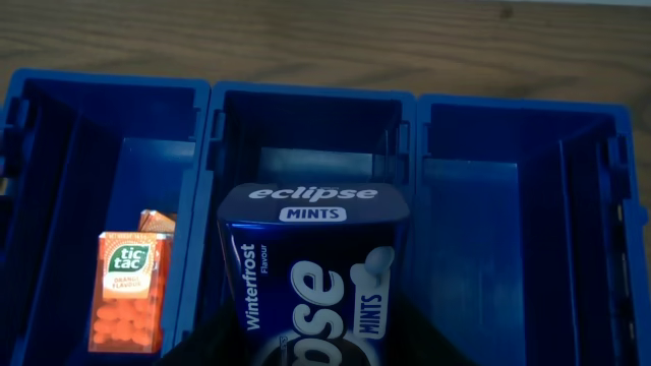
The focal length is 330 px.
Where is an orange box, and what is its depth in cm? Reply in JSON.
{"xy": [127, 290], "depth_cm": 17.6}
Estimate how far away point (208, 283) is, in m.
0.15
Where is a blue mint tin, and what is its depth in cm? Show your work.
Position in the image: (313, 258)
Opposite edges: (229, 274), (391, 274)
Apparent size = 391 − 229 = 162 px
Real size ≈ 3.2 cm
Depth = focal length × real size ÷ apparent size = 330 × 3.2 ÷ 162 = 6.5 cm
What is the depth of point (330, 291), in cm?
6.5
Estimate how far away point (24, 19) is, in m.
0.26
